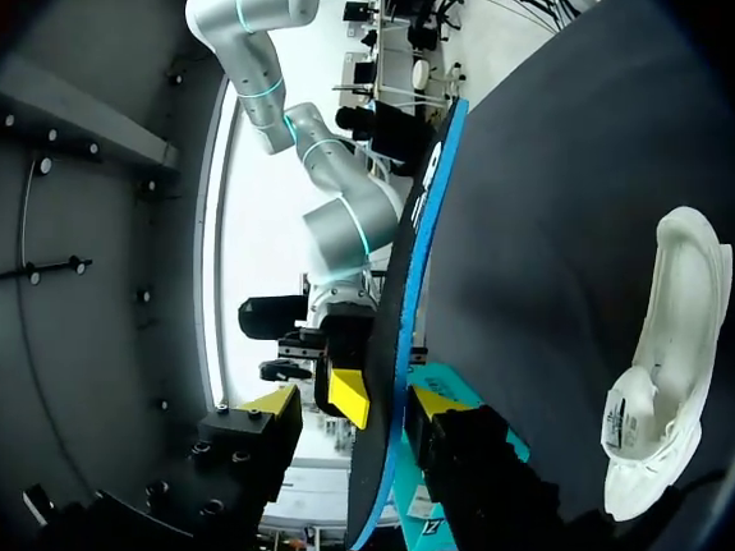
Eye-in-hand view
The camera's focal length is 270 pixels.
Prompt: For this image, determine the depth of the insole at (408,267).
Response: 0.3 ft or so.

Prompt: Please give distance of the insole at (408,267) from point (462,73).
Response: Close to 9.4 ft.

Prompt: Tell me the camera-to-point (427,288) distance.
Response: Somewhere near 2.9 ft.

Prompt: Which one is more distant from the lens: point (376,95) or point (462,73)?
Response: point (376,95)

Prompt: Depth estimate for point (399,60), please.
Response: Somewhere near 9.8 ft.

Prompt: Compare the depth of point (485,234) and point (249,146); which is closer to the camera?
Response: Point (485,234) is in front.

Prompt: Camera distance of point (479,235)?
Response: Its depth is about 1.9 ft.

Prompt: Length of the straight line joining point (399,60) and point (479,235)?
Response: Around 12.7 ft, point to point.

